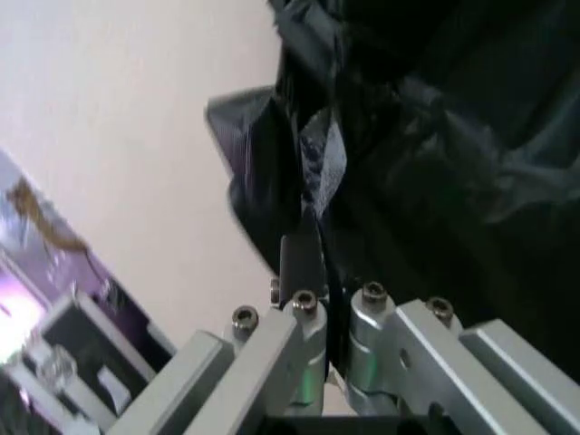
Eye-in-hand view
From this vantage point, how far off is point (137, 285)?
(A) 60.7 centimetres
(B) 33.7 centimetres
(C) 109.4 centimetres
A

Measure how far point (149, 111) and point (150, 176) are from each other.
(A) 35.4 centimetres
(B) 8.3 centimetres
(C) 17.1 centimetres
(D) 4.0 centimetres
B

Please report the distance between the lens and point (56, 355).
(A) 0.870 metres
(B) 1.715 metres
A

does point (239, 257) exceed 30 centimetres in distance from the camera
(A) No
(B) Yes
B

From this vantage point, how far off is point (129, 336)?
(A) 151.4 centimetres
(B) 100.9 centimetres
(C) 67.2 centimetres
B

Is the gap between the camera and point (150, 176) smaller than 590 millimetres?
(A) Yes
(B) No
A

